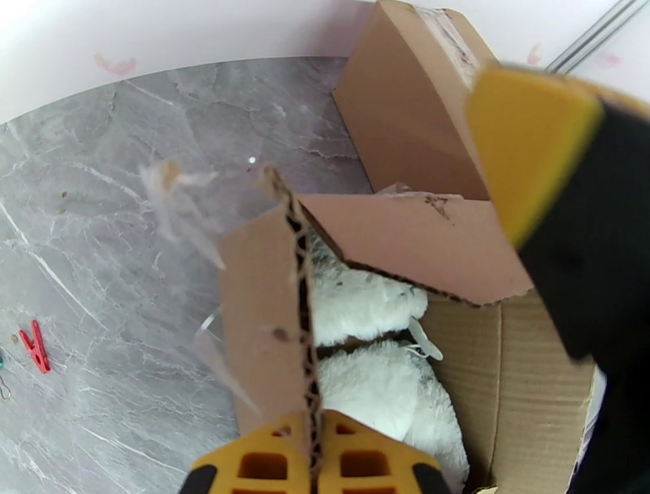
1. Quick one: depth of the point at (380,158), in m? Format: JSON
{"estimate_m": 0.358}
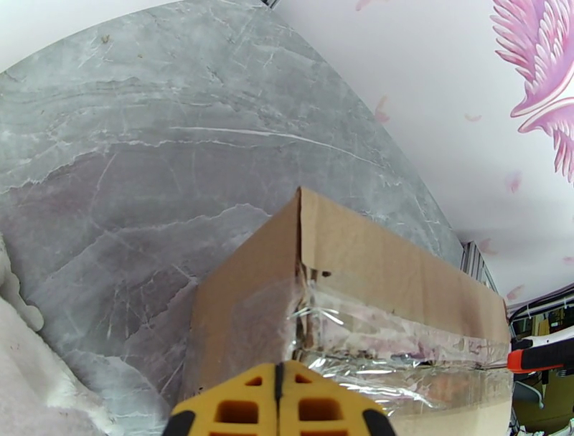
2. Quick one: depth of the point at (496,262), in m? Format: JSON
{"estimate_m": 0.619}
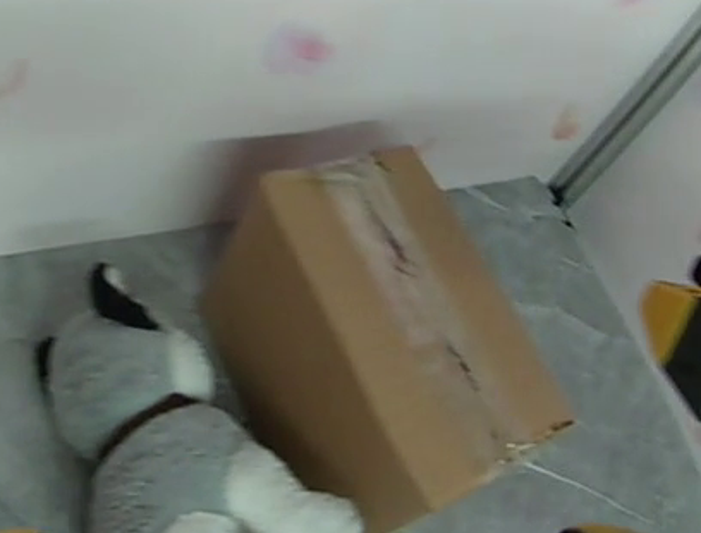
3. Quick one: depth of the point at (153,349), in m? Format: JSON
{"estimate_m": 0.441}
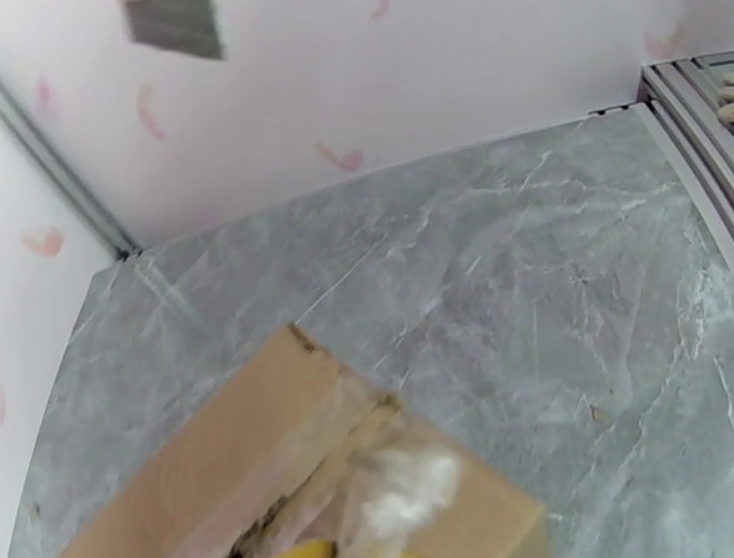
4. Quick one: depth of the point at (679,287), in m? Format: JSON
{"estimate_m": 0.327}
